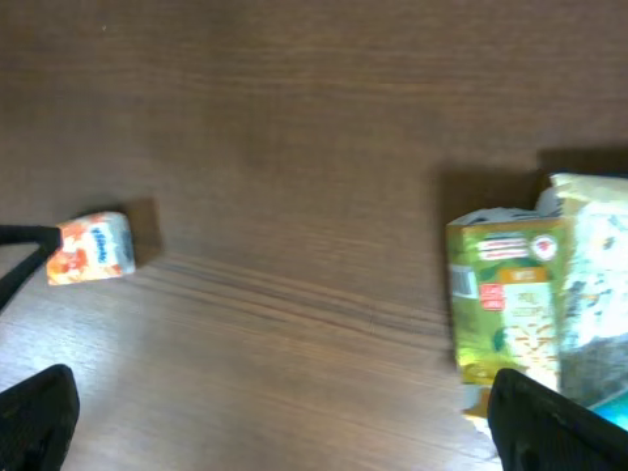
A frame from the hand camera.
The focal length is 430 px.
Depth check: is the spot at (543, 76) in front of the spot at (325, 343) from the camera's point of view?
yes
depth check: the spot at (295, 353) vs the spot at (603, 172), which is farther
the spot at (295, 353)
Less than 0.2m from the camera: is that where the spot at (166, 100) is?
no
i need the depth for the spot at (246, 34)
0.319m
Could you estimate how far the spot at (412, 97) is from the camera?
0.298m
